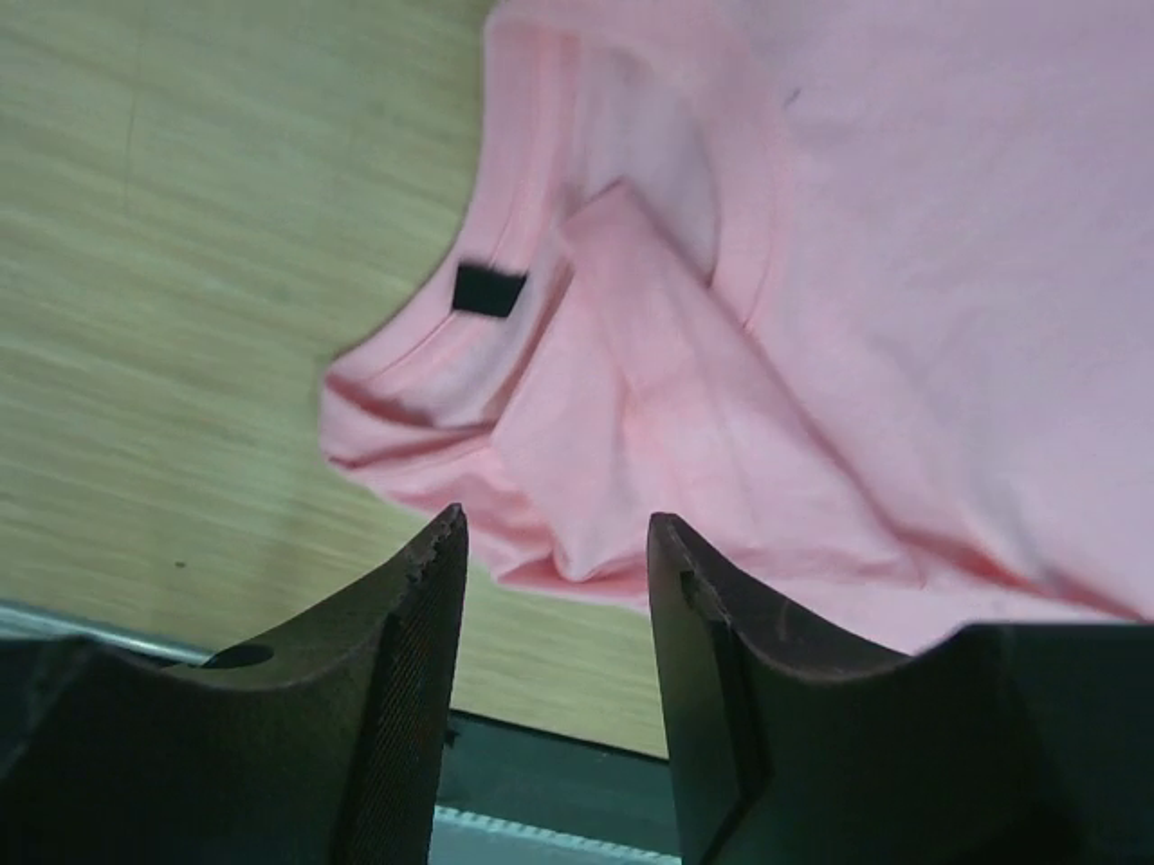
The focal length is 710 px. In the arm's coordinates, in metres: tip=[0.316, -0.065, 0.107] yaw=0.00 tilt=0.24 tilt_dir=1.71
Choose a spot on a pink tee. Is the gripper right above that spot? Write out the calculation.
Pink tee: at (832, 319)
Where the gripper would land: (575, 312)
Error right in the picture ≈ 0.081 m
Error up in the picture ≈ 0.000 m
Picture right, in the arm's axes = (cos(yaw), sin(yaw)) = (cos(0.00), sin(0.00)) = (1.000, 0.000)
Picture up, in the arm's axes = (-sin(yaw), cos(yaw)) = (0.000, 1.000)
Move = error right × picture right + error up × picture up = 0.081 × (1.000, 0.000) + 0.000 × (0.000, 1.000) = (0.081, 0.000) m
Goal = tip + move = (0.316, -0.065) + (0.081, 0.000) = (0.397, -0.065) m
Distance to move = √(0.081² + 0.000²) = 0.081 m
Lined up (within 0.02 m)? 0.081 ≥ 0.02, so no
